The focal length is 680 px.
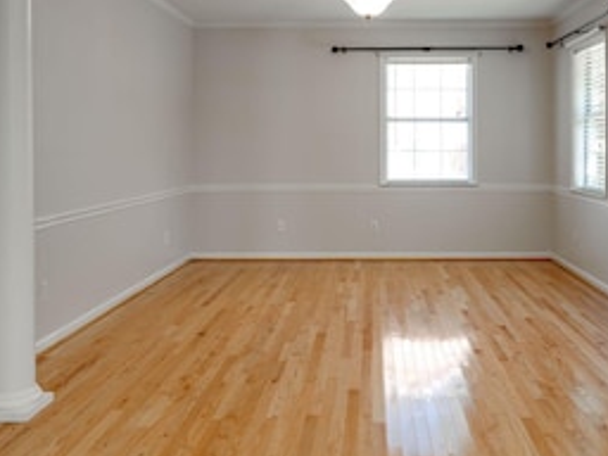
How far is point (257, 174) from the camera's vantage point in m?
7.38

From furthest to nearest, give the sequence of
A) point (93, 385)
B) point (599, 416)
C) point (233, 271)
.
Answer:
point (233, 271)
point (93, 385)
point (599, 416)

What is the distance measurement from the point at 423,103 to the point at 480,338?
11.3ft

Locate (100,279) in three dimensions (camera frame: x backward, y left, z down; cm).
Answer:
(-518, 144, 34)

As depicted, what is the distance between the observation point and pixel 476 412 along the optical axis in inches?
126

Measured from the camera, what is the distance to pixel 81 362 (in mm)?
4130

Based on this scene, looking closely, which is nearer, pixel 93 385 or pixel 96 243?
pixel 93 385

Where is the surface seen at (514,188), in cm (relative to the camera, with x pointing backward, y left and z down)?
(-708, -227, -43)

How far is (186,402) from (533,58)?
5.24 m

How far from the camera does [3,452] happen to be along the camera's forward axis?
3.02 metres

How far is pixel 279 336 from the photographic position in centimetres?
457

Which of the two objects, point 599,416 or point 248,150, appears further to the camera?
point 248,150

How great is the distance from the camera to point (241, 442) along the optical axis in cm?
298

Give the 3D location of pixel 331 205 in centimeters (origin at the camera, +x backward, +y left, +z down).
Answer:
(-733, -32, -27)

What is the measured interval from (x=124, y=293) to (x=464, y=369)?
2.96 m

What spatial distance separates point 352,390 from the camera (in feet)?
11.6

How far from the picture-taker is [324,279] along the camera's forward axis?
20.9ft

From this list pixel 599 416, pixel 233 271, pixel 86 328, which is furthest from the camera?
pixel 233 271

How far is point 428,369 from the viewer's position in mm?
3796

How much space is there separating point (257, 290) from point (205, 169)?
1.99 metres

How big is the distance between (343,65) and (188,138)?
5.94ft

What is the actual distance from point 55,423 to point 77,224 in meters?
1.73

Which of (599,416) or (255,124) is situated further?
(255,124)
